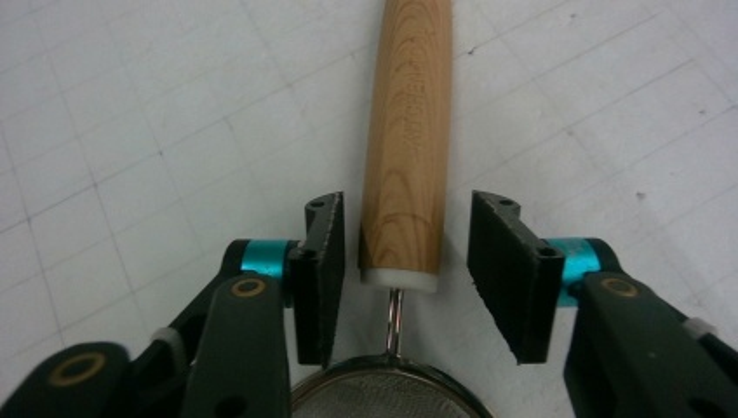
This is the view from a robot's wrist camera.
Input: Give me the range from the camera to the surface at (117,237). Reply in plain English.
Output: The distance from the camera to the surface at (117,237) is 12.0 cm.
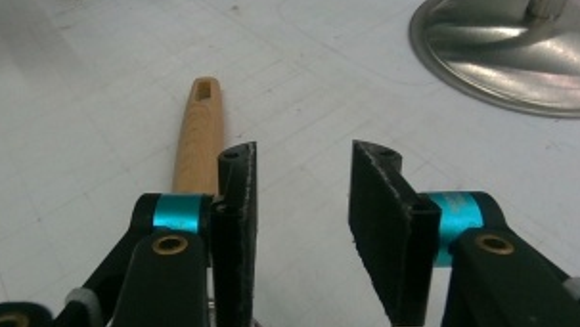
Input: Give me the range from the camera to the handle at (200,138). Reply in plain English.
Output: The distance from the camera to the handle at (200,138) is 20.4 cm.
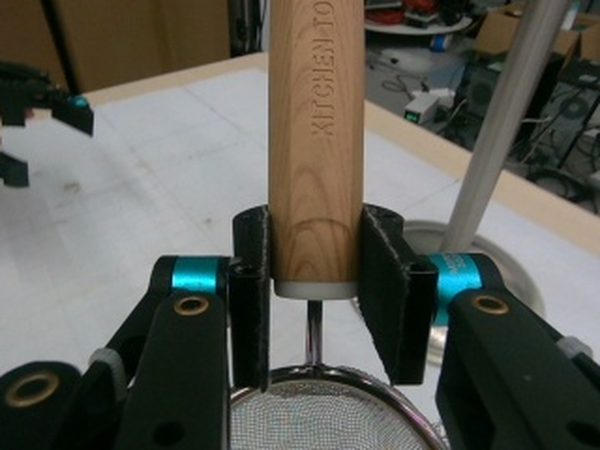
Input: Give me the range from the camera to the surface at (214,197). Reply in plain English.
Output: The distance from the camera to the surface at (214,197) is 39.7 cm.
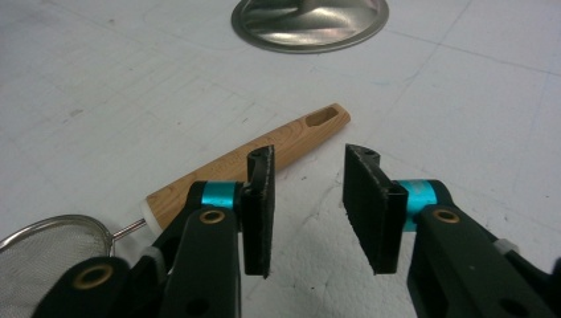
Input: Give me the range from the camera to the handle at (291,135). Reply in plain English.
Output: The distance from the camera to the handle at (291,135) is 15.7 cm.
